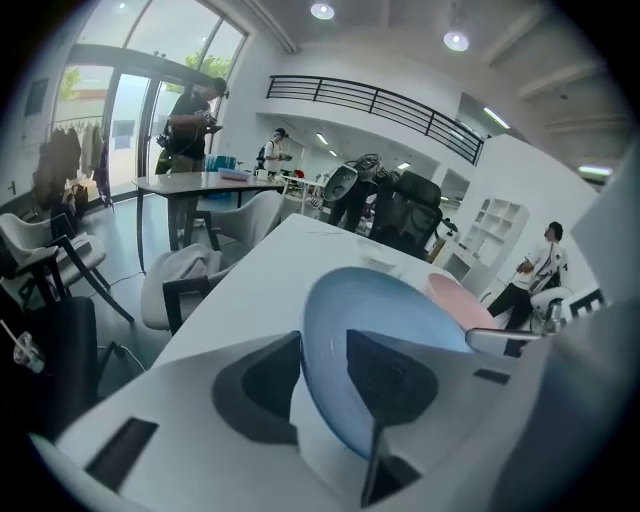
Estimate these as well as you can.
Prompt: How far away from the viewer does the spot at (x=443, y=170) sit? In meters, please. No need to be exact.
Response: About 2.74 m.

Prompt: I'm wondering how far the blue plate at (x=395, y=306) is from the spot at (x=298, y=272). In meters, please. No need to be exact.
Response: Just about 0.15 m.

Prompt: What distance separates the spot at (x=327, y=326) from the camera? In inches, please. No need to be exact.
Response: I'd say 5 in.

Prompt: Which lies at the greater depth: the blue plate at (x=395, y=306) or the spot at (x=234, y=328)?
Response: The blue plate at (x=395, y=306) is further.

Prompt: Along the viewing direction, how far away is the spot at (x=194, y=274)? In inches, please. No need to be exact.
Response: About 16 in.

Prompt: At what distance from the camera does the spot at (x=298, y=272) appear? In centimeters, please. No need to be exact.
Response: 24 cm from the camera.

